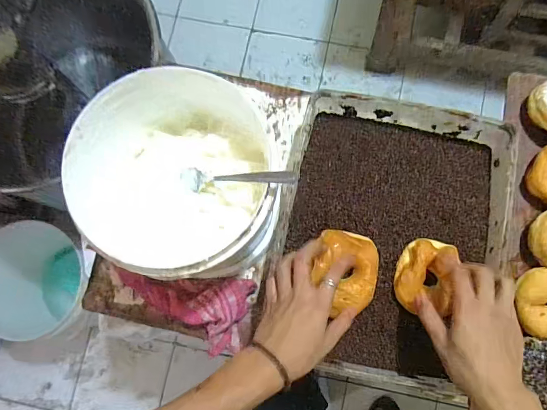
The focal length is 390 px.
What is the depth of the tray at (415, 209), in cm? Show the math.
Endpoints: (385, 98), (385, 389)
True size ≈ 38.8 cm
Size in the image = 389 - 98 = 291 px
Distance from the camera = focal length · true size / size in the image = 390 · 38.8 / 291 = 52.0 cm
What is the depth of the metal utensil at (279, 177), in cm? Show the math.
Endpoints: (181, 179), (297, 179)
True size ≈ 12.7 cm
Size in the image = 297 - 181 = 116 px
Distance from the camera = focal length · true size / size in the image = 390 · 12.7 / 116 = 42.7 cm
